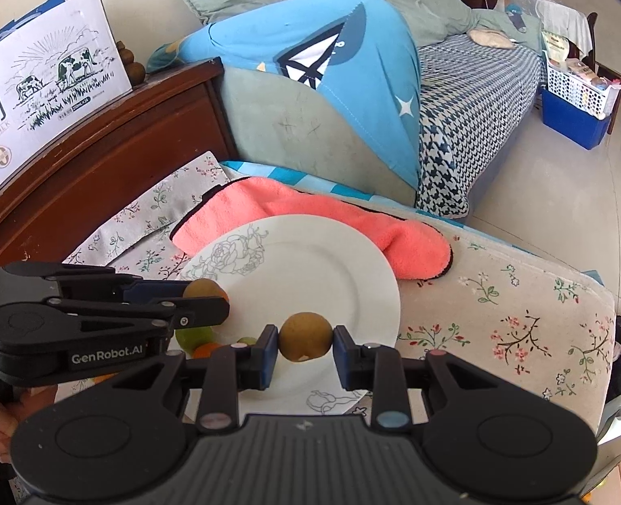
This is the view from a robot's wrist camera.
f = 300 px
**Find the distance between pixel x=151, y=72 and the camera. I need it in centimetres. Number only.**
51.4

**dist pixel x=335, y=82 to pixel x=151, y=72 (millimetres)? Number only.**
499

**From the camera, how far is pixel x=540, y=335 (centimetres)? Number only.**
18.3

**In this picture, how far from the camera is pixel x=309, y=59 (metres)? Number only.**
0.280

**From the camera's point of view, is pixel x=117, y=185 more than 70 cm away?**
nope

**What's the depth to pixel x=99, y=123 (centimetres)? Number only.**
29.1

